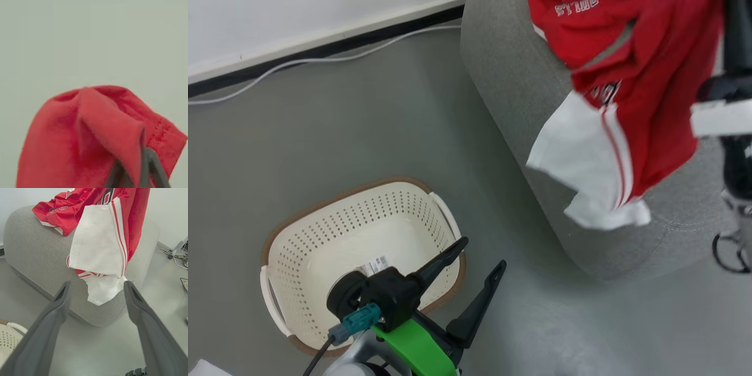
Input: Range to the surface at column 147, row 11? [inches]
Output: 16.2
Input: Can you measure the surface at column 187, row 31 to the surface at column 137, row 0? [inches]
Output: 3.2
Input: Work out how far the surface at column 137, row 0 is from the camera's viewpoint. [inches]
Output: 16.2
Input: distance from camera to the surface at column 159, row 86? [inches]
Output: 16.3
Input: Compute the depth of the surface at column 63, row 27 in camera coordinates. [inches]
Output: 16.7
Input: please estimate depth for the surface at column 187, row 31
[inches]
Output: 15.9
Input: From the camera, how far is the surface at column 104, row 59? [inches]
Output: 16.3
